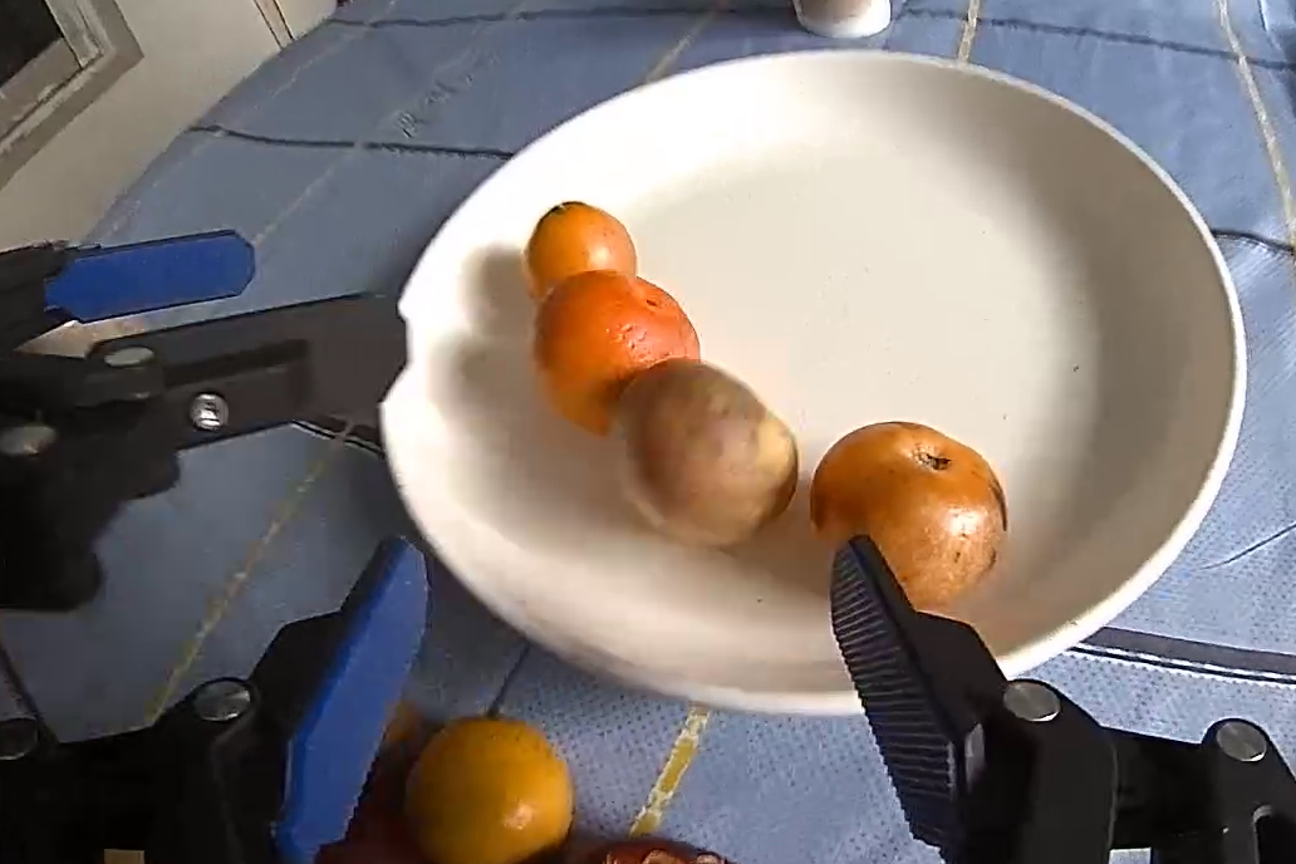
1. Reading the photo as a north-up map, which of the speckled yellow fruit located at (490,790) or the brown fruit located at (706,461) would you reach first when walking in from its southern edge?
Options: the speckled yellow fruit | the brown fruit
the speckled yellow fruit
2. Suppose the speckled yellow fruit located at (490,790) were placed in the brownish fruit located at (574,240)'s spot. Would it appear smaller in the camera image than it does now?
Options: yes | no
yes
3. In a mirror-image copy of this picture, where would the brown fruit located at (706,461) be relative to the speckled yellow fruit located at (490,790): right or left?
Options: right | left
left
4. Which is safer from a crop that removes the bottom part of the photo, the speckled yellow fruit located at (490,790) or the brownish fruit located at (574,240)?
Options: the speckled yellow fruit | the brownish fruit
the brownish fruit
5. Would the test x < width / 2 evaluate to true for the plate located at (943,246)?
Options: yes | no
no
